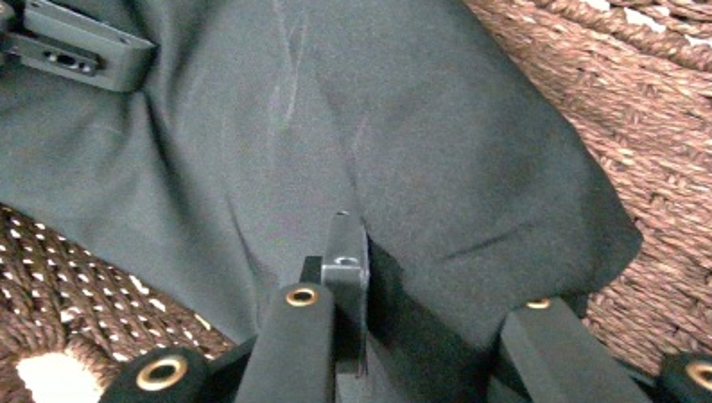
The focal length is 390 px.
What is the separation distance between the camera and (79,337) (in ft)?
0.554

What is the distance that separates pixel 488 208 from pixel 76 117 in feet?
0.594

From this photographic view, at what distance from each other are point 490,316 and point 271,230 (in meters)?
0.082

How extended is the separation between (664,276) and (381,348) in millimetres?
137

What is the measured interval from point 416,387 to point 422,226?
3.2cm

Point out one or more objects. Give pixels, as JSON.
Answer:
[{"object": "garment", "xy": [334, 126]}]

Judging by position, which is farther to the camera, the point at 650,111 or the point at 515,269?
the point at 650,111

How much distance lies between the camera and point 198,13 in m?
0.168

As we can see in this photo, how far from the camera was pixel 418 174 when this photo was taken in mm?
83

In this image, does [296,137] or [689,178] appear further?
[689,178]

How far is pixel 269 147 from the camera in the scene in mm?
143

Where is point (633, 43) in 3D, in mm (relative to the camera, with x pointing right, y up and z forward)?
(123, 70, 172)

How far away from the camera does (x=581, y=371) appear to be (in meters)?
0.052

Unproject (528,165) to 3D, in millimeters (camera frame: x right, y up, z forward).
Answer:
(35, 7, 79)

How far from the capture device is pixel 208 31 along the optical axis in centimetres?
16.9

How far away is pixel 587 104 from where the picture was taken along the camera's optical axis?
0.174 metres

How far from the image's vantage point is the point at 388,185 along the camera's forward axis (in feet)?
0.281

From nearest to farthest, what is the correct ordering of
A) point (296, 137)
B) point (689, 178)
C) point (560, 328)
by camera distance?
point (560, 328)
point (296, 137)
point (689, 178)
